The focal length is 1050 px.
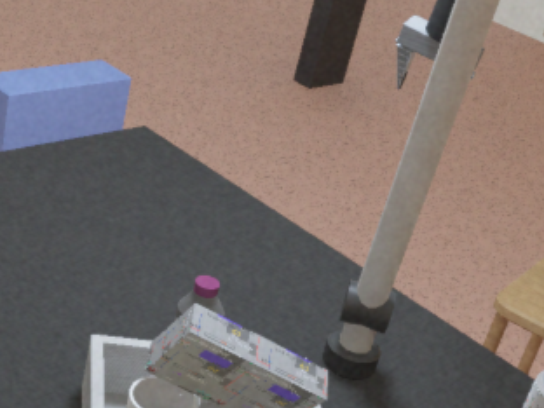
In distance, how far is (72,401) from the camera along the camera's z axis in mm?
1195

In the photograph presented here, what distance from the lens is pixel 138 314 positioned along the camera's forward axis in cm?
138.7

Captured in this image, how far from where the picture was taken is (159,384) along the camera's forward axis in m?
1.13

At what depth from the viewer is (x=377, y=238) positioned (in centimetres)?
128.0

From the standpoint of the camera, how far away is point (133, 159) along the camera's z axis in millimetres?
1805

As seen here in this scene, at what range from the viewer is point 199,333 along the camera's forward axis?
104.8 cm

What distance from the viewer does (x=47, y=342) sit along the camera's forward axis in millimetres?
1284
